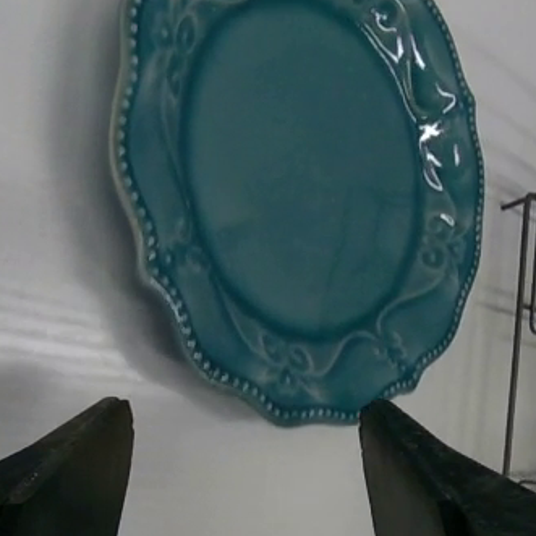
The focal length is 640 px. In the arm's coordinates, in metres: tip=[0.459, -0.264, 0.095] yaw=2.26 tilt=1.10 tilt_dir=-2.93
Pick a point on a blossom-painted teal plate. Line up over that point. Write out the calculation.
Blossom-painted teal plate: at (297, 164)
Spot straight below the gripper: (100, 399)
Error right in the picture ≈ 0.077 m
Error up in the picture ≈ 0.089 m
Picture right, in the arm's axes = (cos(yaw), sin(yaw)) = (cos(2.26), sin(2.26)) = (-0.636, 0.772)
Picture up, in the arm's axes = (-sin(yaw), cos(yaw)) = (-0.772, -0.636)
Move = error right · picture right + error up · picture up = 0.077 · (-0.636, 0.772) + 0.089 · (-0.772, -0.636) = (-0.118, 0.003) m
New position = tip + move = (0.459, -0.264) + (-0.118, 0.003) = (0.341, -0.261) m
Distance to move = √((-0.118)² + 0.003²) = 0.118 m
Lined up before moving (within 0.02 m)? 0.118 ≥ 0.02, so no
